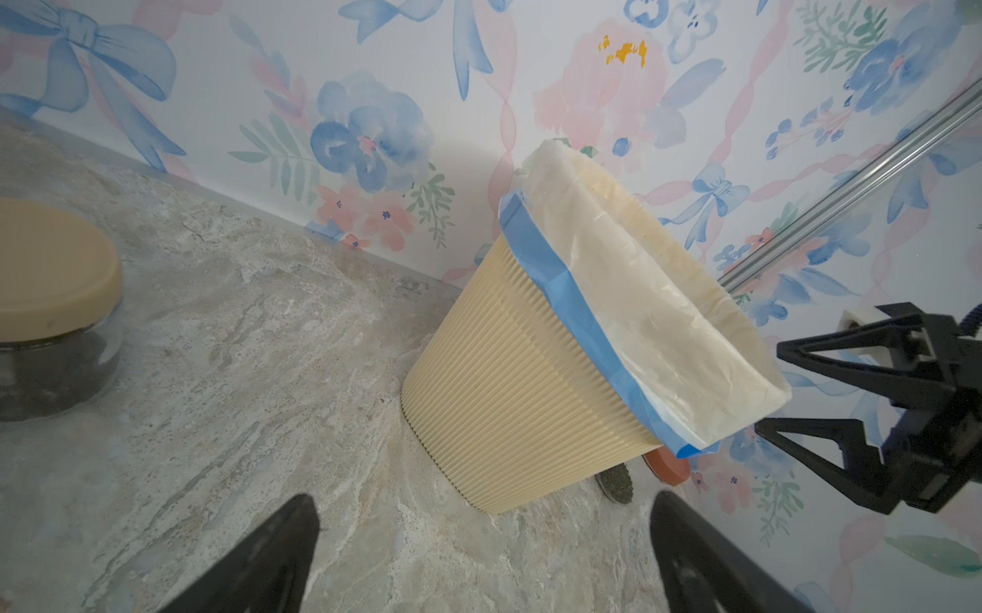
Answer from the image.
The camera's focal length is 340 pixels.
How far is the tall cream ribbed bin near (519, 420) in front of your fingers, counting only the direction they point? around 0.167 m
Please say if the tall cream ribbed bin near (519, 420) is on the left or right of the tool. right
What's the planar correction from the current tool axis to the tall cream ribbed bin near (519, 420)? 0.031 m to the right, 0.127 m down
